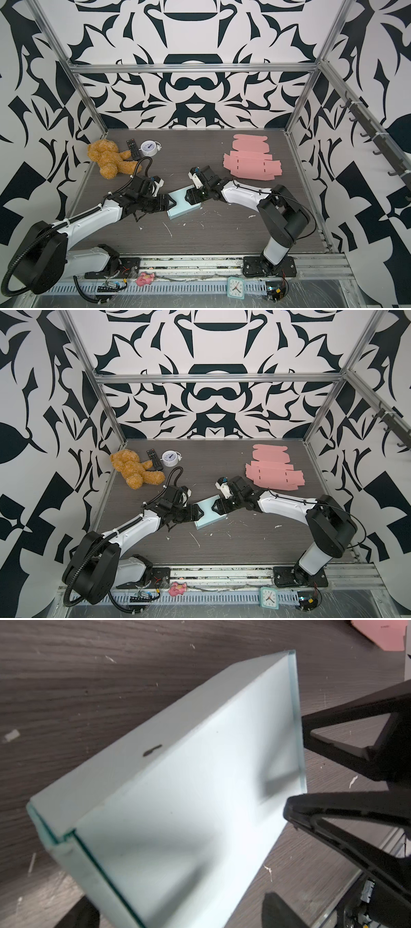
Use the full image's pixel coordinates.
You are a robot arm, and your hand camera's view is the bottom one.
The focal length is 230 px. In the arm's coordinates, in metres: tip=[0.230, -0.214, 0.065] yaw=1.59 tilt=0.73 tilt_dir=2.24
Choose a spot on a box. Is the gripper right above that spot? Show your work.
Box: pixel (183, 808)
Where the gripper would land: (175, 907)
Gap right in the picture ~ 0.003 m
Gap up in the picture ~ 0.038 m
Picture right, in the arm's axes = (cos(yaw), sin(yaw)) = (cos(1.59), sin(1.59)) = (-0.019, 1.000)
Picture up, in the arm's axes = (-sin(yaw), cos(yaw)) = (-1.000, -0.019)
Move = gap right * picture right + gap up * picture up = 0.003 * (-0.019, 1.000) + 0.038 * (-1.000, -0.019) = (-0.038, 0.002) m
New position = tip + move = (0.230, -0.214) + (-0.038, 0.002) = (0.192, -0.212) m
Distance to move = sqrt((-0.038)**2 + 0.002**2) = 0.038 m
Lined up (within 0.02 m)? 0.038 >= 0.02, so no
